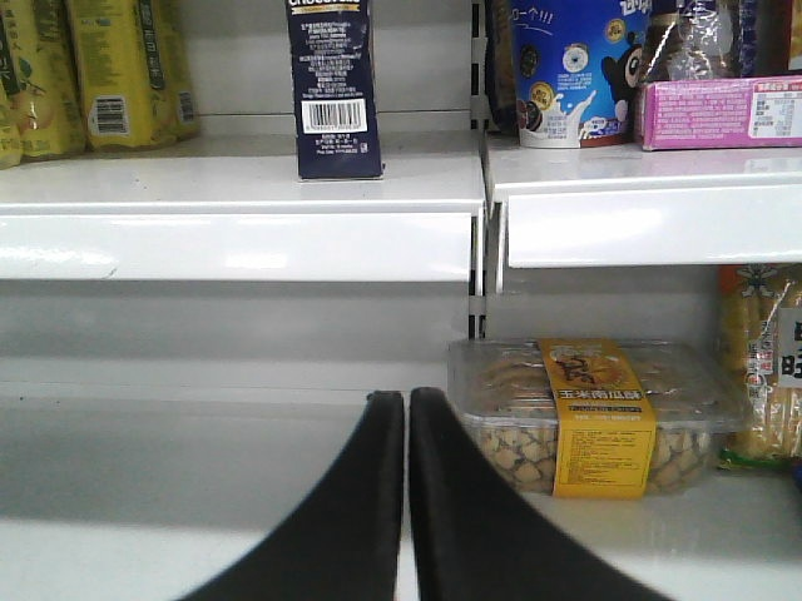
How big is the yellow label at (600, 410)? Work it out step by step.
Real size ≈ 14.9 cm
Edge pixels: (593, 339), (609, 498)
Size in the image = √((609 − 593)² + (498 − 339)²) = 160 px
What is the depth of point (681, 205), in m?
0.233
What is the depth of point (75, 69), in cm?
47.5
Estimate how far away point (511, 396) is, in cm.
51.7
